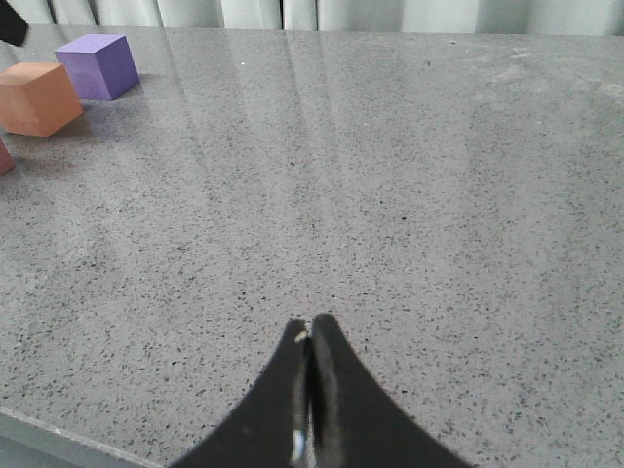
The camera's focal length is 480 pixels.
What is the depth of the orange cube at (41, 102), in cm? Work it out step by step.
Real span ≈ 8.0 cm
Edges: (41, 62), (41, 136)
Span in the image = 136 − 62 = 74 px
Depth = focal length × real span ÷ span in the image = 480 × 8.0 ÷ 74 = 51.9 cm
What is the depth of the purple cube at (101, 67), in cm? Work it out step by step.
Real span ≈ 8.6 cm
Edges: (85, 35), (116, 97)
Span in the image = √((116 − 85)² + (97 − 35)²) = 69 px
Depth = focal length × real span ÷ span in the image = 480 × 8.6 ÷ 69 = 59.8 cm
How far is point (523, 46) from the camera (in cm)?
60.5
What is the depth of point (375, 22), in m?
0.707
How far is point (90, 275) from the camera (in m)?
0.347
